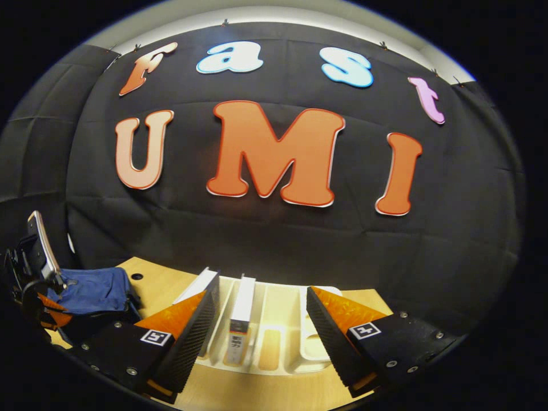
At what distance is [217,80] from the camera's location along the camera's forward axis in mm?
422

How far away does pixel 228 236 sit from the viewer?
550mm

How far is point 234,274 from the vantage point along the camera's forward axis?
600 millimetres

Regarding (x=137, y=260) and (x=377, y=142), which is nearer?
(x=377, y=142)

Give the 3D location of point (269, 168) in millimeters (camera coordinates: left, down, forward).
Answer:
(11, -111, 471)

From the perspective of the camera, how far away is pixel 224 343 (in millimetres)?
326

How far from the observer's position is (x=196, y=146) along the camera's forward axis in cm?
46.7

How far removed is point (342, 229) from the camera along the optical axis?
0.510 metres

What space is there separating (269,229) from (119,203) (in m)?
0.581

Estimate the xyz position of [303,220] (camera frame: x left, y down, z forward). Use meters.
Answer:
(-0.084, 0.048, 0.511)

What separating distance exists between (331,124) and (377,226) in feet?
1.182

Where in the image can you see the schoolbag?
(91, 290)

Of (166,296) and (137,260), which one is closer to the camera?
(166,296)

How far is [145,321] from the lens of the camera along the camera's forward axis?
69mm

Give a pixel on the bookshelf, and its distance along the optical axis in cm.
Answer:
[279,342], 34.2 cm

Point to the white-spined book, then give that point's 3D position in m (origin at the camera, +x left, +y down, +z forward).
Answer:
[242, 303], at (0.048, 0.188, 0.265)

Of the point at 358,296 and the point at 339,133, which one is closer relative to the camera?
the point at 339,133

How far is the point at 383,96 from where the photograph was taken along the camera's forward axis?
16.03 inches

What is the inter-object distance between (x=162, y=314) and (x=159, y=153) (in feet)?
1.799
